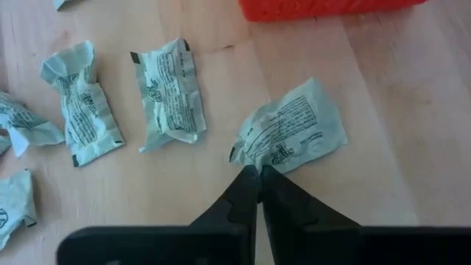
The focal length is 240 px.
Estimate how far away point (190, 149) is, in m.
0.115
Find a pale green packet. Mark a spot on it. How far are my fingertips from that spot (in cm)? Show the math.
Where the fingertips would meet: pixel (259, 176), depth ~ 11.0 cm
Pale green packet: pixel (290, 132), depth ~ 10.7 cm
Ahead = object depth - fingertip depth = 10.7 - 11.0 = -0.3 cm
Right of the fingertips ~ 1.4 cm
Down from the fingertips ~ -2.0 cm
Distance = sqrt(ahead**2 + right**2 + down**2) = sqrt((-0.3)**2 + 1.4**2 + (-2.0)**2) = 2.5 cm
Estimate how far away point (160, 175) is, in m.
0.113
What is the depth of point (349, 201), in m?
0.106
